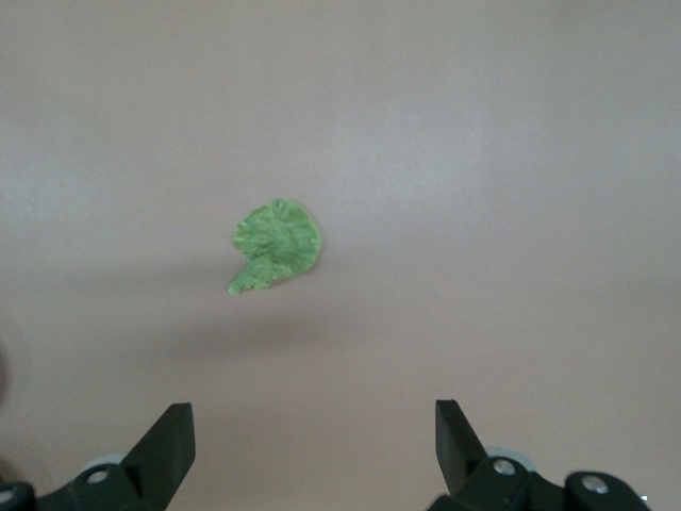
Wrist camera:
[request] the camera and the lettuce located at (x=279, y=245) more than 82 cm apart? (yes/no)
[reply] No.
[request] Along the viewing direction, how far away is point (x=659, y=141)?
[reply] 54.1 cm.
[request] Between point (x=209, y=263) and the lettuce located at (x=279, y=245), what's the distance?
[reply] 9.8 cm.
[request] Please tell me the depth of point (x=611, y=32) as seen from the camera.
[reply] 52.5 cm.
